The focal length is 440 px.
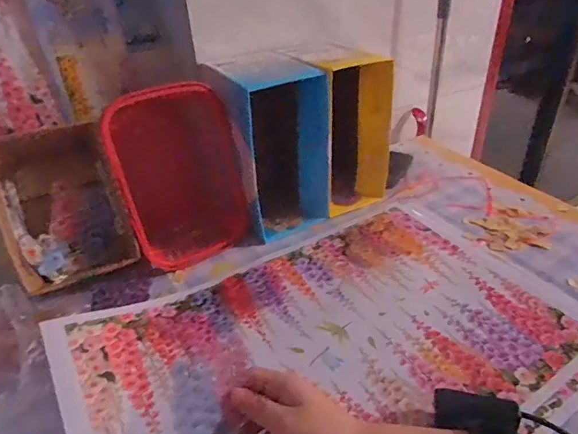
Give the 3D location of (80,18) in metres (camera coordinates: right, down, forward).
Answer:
(-0.270, -0.259, 0.607)

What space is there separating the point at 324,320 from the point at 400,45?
667 mm

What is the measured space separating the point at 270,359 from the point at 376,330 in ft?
0.392

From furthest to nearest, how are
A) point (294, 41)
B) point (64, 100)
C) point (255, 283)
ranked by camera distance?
1. point (294, 41)
2. point (64, 100)
3. point (255, 283)

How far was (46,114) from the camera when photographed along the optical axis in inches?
25.00

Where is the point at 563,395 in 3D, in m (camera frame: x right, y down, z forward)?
(0.264, 0.171, 0.398)

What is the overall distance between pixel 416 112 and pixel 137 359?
0.833 meters

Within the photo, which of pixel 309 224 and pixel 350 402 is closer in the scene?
pixel 350 402

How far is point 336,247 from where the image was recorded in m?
0.605

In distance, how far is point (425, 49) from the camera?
0.917m

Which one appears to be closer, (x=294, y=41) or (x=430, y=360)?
(x=430, y=360)

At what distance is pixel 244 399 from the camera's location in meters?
0.342

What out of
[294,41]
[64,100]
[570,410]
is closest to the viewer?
[570,410]

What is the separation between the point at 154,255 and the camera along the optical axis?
1.887 ft

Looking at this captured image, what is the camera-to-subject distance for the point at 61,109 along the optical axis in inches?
25.17

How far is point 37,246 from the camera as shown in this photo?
54.5 cm

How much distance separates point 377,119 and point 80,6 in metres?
0.427

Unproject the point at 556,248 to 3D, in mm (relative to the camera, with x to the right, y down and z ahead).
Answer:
(372, 44, 579)

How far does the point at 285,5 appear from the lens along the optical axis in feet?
2.212

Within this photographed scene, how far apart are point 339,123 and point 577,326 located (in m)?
0.422

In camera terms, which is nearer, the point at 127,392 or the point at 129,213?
the point at 127,392

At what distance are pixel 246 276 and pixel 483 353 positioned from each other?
0.280 m

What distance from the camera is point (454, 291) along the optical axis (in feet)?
1.700
